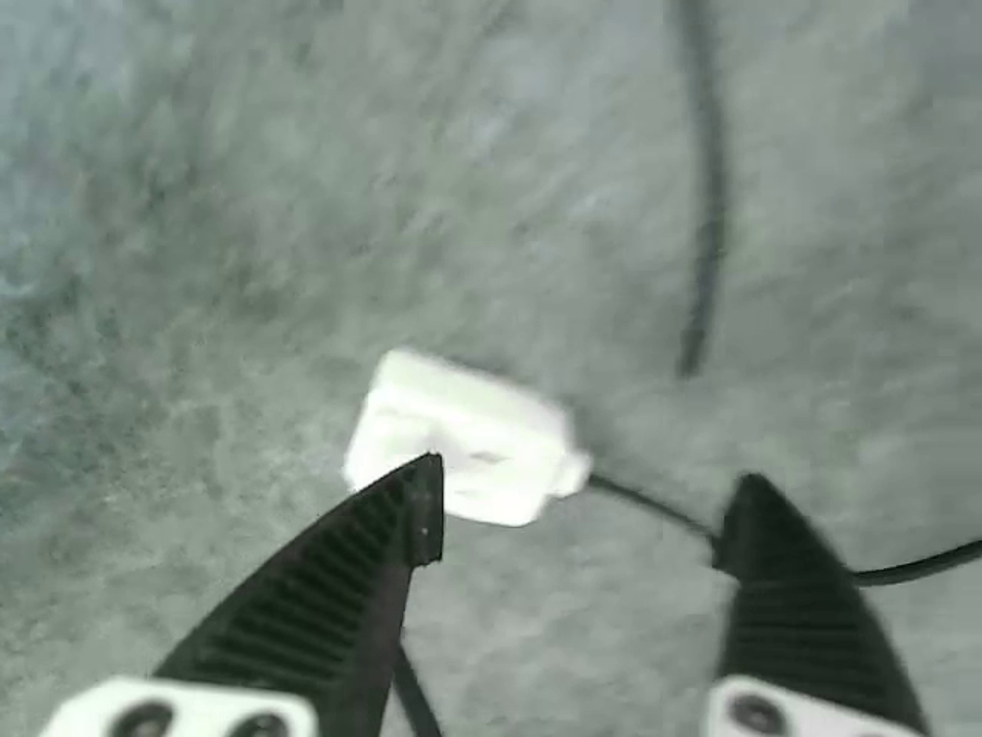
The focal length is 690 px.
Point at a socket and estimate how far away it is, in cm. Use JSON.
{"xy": [459, 438], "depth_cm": 16.1}
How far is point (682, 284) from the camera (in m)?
0.163
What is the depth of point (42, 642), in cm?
21.4
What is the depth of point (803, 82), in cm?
14.3
